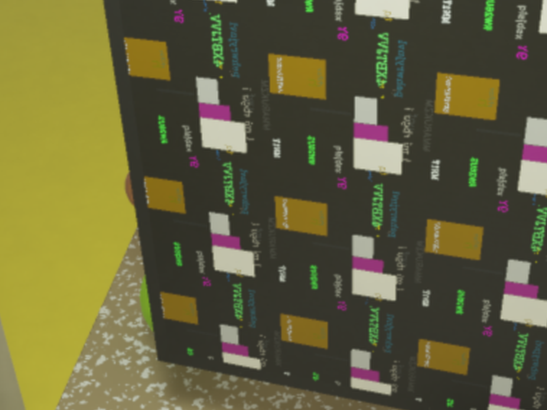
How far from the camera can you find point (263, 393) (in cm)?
68.7

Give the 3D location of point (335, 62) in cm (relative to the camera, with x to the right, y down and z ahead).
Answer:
(2.9, -6.7, 44.8)

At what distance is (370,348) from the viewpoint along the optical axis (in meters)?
0.541

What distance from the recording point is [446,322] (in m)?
0.512

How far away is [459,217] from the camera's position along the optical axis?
0.473 m

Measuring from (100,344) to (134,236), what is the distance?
0.472 feet

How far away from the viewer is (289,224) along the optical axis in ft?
1.672

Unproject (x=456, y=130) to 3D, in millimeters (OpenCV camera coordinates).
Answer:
(87, -35, 447)

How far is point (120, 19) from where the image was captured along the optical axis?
1.554ft

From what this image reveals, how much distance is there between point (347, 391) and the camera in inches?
22.30

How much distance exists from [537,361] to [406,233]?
0.104 metres

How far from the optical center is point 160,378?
704mm

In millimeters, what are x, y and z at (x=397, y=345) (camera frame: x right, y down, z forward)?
(70, 80, 533)

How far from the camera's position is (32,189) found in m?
2.537
